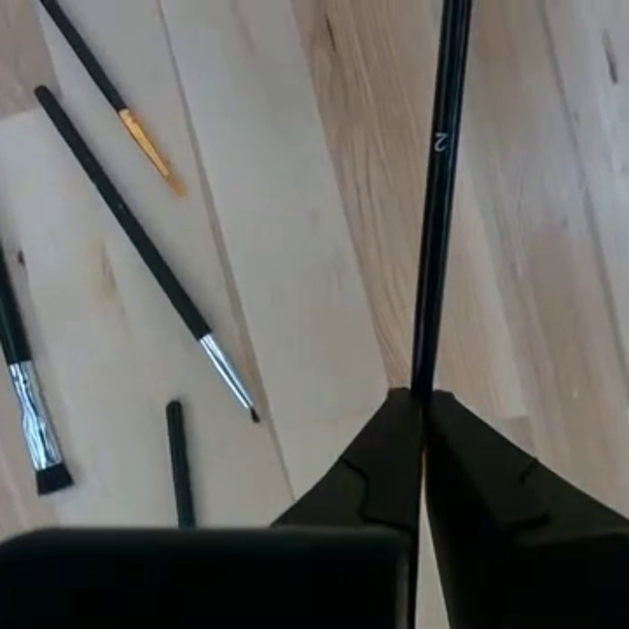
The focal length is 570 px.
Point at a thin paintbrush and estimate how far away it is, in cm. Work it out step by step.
Position in the image: (140, 238)
Endpoints: (37, 88), (258, 415)
Size in the image = sqrt((258 - 37)**2 + (415 - 88)**2) = 395 px
Physical size ~ 13.9 cm
Distance = focal length * physical size / size in the image = 570 * 13.9 / 395 = 20.1 cm
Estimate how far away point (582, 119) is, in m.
0.18
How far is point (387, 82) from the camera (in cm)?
18.6
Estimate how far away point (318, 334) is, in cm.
19.8
